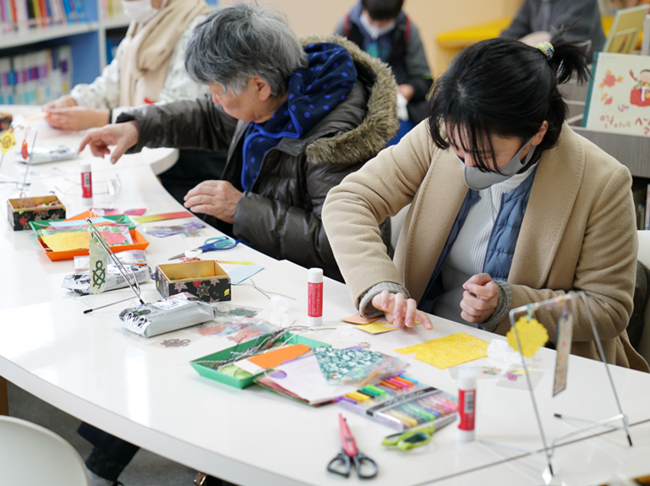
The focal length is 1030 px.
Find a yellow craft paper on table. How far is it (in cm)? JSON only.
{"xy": [449, 350], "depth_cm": 178.1}
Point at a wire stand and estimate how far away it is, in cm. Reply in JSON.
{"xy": [532, 395], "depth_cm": 144.8}
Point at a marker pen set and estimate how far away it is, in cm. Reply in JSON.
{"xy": [401, 402], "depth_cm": 157.7}
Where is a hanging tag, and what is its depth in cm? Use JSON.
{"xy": [563, 350], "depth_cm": 148.9}
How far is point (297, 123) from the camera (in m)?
2.500
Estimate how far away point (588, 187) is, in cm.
193.0
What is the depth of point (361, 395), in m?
1.597
